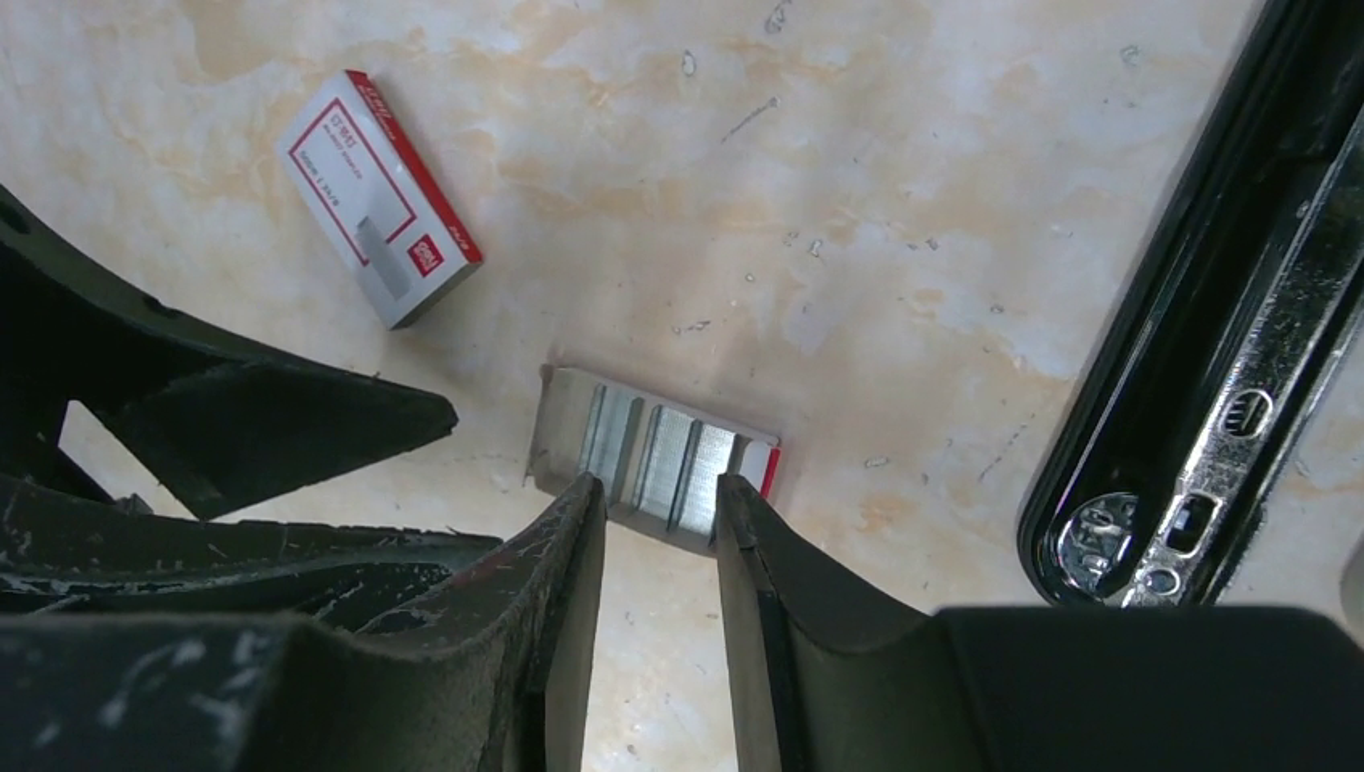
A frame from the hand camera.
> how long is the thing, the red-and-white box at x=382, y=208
The longest measurement of the red-and-white box at x=382, y=208 is around 7.0 centimeters.
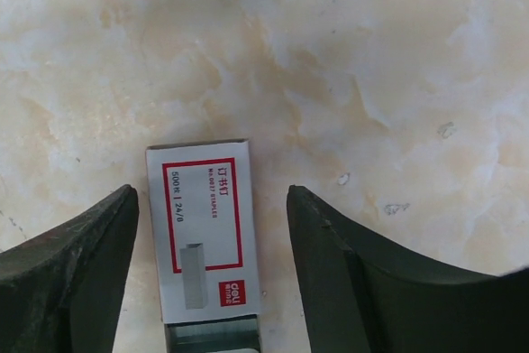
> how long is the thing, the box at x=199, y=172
The longest measurement of the box at x=199, y=172 is around 6.9 centimeters.
